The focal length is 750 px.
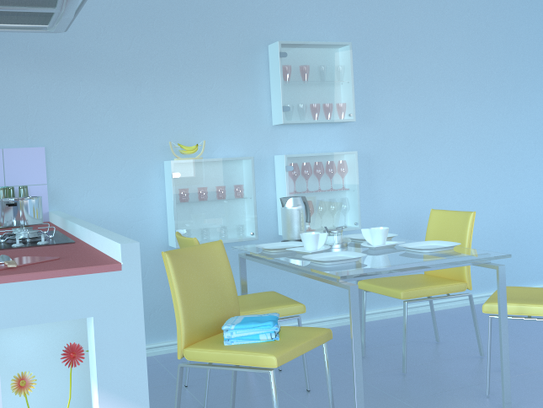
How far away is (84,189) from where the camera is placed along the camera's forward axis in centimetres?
386

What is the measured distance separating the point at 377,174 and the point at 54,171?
1.85 metres

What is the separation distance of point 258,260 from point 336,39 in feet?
5.32

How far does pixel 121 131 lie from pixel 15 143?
0.52m

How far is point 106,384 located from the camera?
196 cm

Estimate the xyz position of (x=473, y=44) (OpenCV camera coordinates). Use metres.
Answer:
(1.30, -1.02, 4.70)

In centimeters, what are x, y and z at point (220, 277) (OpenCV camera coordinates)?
(-19, 28, 283)

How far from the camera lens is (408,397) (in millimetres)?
3047

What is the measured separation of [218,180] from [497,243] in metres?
2.00

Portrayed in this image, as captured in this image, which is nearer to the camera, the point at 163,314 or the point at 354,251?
the point at 354,251

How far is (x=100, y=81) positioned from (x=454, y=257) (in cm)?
207

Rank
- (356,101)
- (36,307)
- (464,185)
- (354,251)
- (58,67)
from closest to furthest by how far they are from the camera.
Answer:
1. (36,307)
2. (354,251)
3. (58,67)
4. (356,101)
5. (464,185)

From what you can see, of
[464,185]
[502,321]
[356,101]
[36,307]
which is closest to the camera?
[36,307]

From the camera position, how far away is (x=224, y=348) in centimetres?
252

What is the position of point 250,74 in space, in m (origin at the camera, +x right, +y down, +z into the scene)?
(-0.12, -0.72, 4.16)

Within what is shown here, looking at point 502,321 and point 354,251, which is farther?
point 354,251

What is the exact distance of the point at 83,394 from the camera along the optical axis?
229 cm

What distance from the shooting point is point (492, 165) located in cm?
479

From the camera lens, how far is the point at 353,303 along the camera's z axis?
8.37ft

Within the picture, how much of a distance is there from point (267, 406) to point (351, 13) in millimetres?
2406

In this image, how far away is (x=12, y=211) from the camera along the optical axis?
2.87 meters

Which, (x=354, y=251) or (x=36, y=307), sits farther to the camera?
(x=354, y=251)

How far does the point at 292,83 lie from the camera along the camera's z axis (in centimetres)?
408
